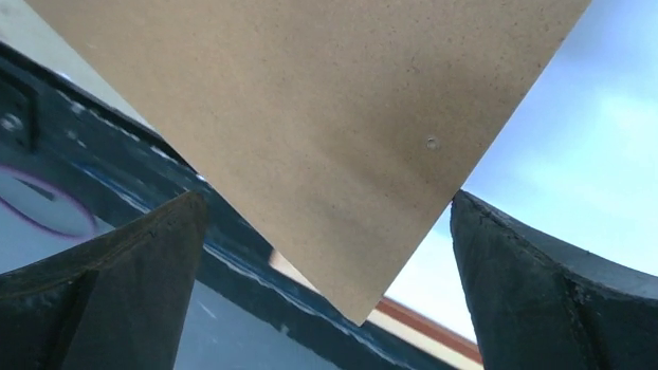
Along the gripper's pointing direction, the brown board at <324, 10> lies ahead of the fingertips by 34 millimetres.
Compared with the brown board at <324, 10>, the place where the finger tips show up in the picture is lower.
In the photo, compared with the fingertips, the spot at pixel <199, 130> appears higher.
